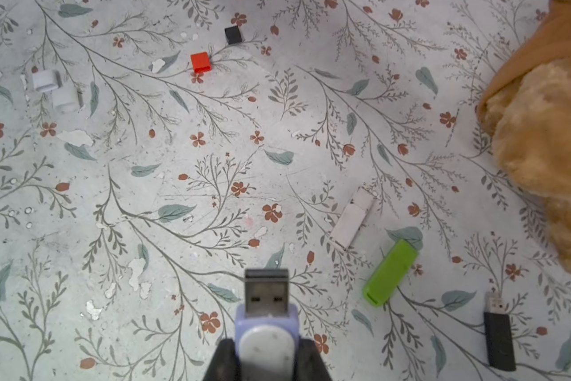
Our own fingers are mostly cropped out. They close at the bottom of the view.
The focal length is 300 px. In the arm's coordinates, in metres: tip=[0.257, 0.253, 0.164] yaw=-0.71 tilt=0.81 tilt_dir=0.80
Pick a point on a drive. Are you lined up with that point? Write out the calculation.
Drive: at (266, 358)
Spot straight below the gripper: (268, 358)
Gap right in the image ≈ -0.002 m
Gap up in the image ≈ 0.001 m
Image right, in the arm's axes = (cos(yaw), sin(yaw)) = (cos(-0.71), sin(-0.71)) = (0.758, -0.652)
Image up, in the arm's axes = (-sin(yaw), cos(yaw)) = (0.652, 0.758)
Move = gap right * image right + gap up * image up = -0.002 * (0.758, -0.652) + 0.001 * (0.652, 0.758) = (-0.001, 0.002) m
Goal = tip + move = (0.257, 0.253) + (-0.001, 0.002) = (0.256, 0.255) m
Length of the move = sqrt((-0.001)^2 + 0.002^2) = 0.002 m
Lined up (within 0.02 m)? 0.002 < 0.02, so yes
